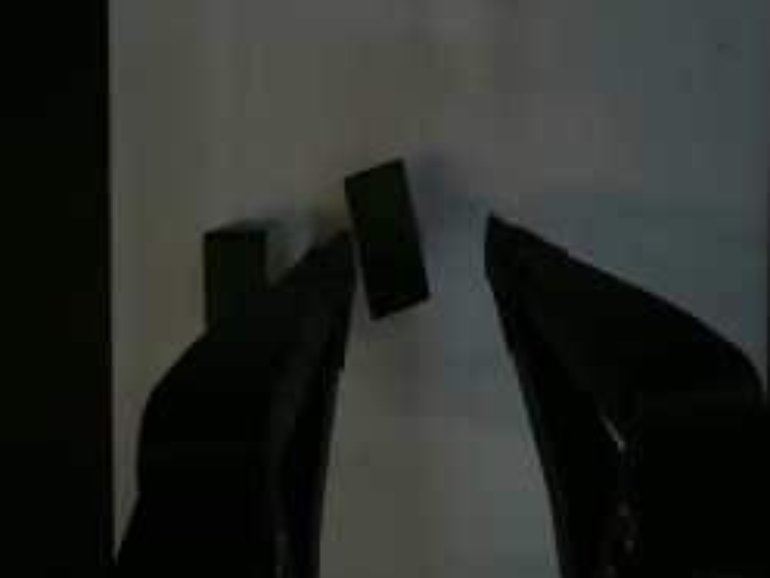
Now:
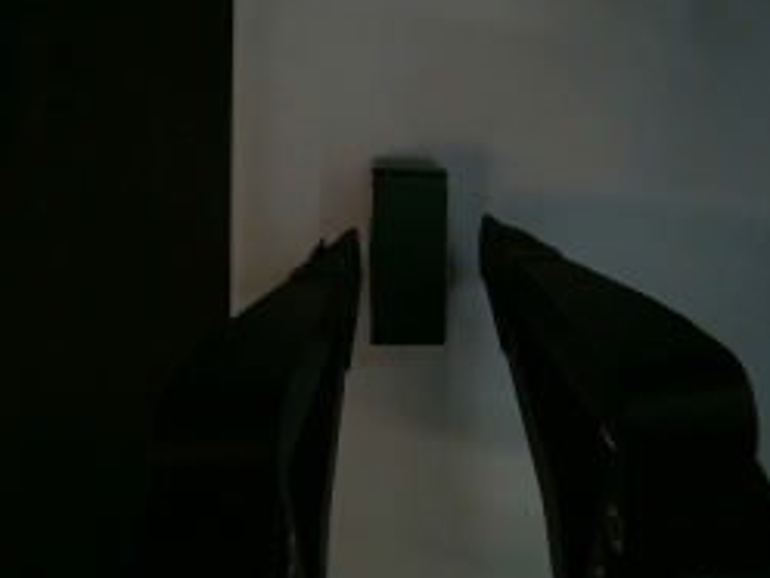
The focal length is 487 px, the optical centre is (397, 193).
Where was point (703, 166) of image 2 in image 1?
[539, 203]
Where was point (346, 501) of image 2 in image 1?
hidden
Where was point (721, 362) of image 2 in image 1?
on the gripper
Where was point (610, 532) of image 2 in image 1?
on the gripper
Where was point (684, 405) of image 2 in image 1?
on the gripper
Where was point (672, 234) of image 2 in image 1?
hidden
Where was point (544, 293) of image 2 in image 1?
on the gripper
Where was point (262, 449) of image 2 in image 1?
on the gripper
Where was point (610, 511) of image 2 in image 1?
on the gripper
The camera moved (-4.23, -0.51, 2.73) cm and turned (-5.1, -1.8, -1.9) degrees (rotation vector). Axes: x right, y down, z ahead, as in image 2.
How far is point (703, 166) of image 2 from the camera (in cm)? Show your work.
In image 1: (539, 203)
Lens distortion: small
With the camera's turn undone = (539, 203) rotated by (5.1, 1.8, 1.9) degrees = (556, 165)
Parallax in x = 556 − 703 = -147 px
Pixels from centre = 556 − 397 = 159 px
Depth = (focal length × move right − pixels from centre × move ahead) ÷ parallax = (487 × (-4.23) − 159 × 2.73) ÷ (-147) = (-2060.01 − 434.07) ÷ (-147) = -2494.08 ÷ (-147) = 17.0 cm
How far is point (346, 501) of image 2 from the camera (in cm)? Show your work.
In image 1: hidden, so can't triangulate
Estimated depth ≈ 17.4 cm
